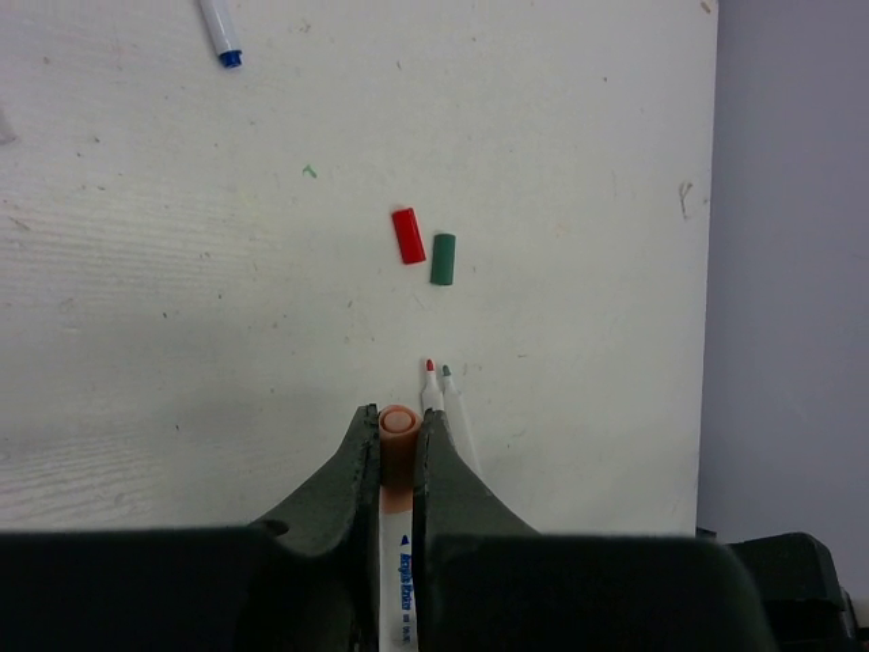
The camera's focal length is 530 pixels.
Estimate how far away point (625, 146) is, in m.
0.50
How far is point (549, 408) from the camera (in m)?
0.42
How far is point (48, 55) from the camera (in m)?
0.18
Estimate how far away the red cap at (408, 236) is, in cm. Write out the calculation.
Physical size ≈ 3.0 cm
Opposite edges: (402, 209), (415, 262)
Apparent size = √((415 - 402)² + (262 - 209)²) = 55 px
Distance = focal length × physical size / apparent size = 530 × 3.0 / 55 = 28.9 cm
